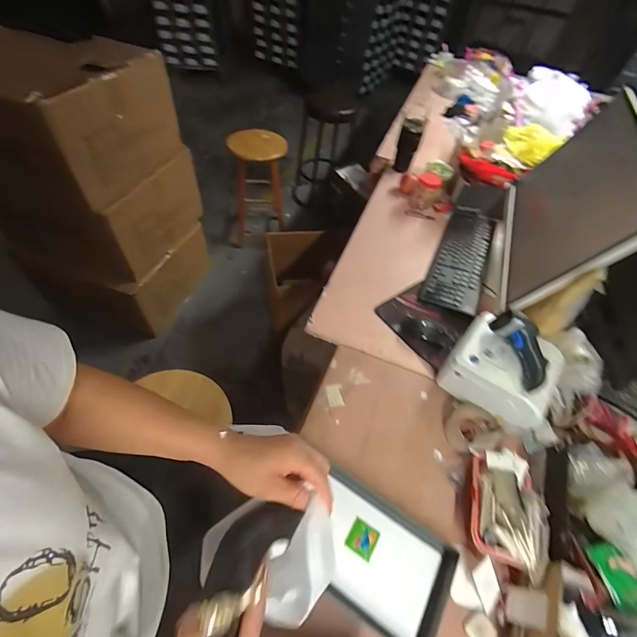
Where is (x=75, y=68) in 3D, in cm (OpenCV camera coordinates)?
(-61.5, -63.2, 85.1)

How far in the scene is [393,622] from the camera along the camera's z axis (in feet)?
1.664

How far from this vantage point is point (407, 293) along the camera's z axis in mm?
928

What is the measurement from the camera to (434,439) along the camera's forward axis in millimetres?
707

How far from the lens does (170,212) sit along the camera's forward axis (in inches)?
57.46

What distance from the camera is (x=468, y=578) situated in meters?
0.554

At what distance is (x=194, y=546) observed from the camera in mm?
429

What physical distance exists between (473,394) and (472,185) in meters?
0.752

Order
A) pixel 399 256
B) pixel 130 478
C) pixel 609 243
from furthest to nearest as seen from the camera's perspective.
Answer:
pixel 399 256 → pixel 609 243 → pixel 130 478

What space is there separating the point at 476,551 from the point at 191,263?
4.927 ft

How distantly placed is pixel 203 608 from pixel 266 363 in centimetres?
108.6

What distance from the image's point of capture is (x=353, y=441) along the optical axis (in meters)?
0.681

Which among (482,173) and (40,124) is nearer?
(40,124)

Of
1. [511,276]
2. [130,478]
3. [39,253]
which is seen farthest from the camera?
[39,253]

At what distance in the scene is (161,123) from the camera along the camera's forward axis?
4.097 ft

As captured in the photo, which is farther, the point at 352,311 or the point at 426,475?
the point at 352,311

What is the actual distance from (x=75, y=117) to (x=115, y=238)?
379mm

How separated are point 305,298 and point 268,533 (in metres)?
1.218

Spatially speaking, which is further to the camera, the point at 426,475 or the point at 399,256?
the point at 399,256

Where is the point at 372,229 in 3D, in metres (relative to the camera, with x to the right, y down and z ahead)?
(0.172, -0.283, 1.076)

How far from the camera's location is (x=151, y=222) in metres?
1.328

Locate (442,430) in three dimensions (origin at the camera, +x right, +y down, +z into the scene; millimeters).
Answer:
(265, 240, 716)

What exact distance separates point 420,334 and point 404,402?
0.588 feet
